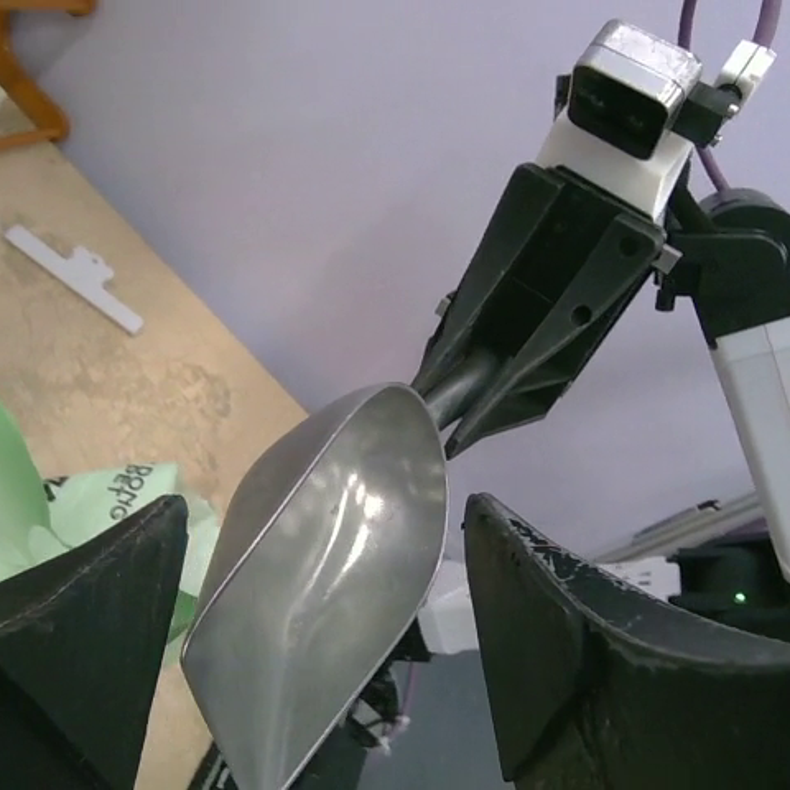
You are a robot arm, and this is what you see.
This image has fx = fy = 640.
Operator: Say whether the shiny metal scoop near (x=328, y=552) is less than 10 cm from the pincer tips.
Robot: Yes
